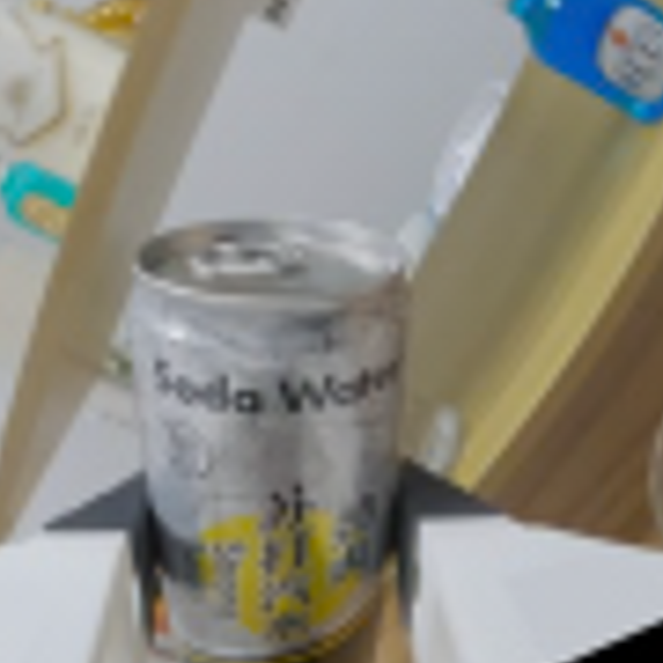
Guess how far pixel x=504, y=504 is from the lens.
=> 48.0 cm
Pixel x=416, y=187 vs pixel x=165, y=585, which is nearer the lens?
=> pixel x=165, y=585
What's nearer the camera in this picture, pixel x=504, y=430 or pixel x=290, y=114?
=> pixel x=504, y=430
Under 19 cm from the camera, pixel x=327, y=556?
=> yes
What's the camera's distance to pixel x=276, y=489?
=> 10.3 cm
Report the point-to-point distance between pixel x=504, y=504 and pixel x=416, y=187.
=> 170.5 cm
